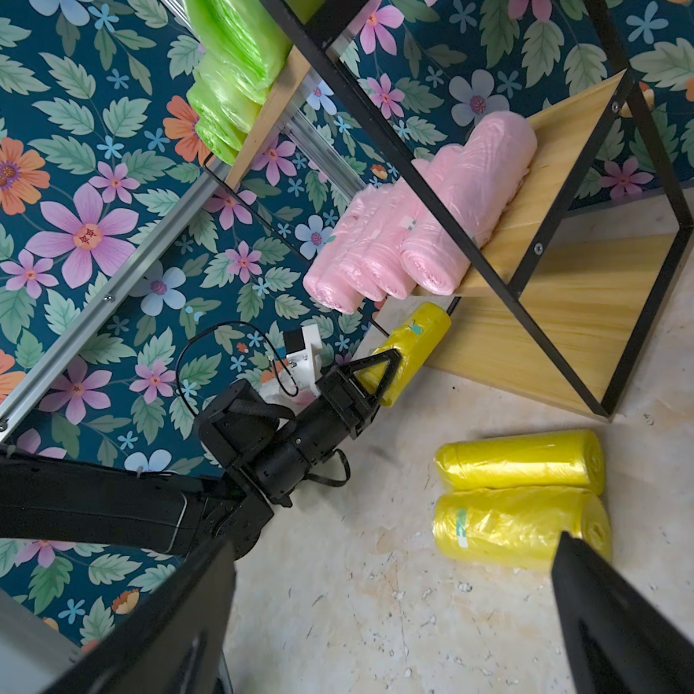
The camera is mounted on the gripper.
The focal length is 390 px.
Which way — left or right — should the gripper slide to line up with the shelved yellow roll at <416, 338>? right
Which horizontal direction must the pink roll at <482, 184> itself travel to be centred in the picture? left
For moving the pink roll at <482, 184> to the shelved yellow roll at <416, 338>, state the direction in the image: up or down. down
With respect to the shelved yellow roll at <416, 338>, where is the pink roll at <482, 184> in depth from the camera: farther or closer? closer
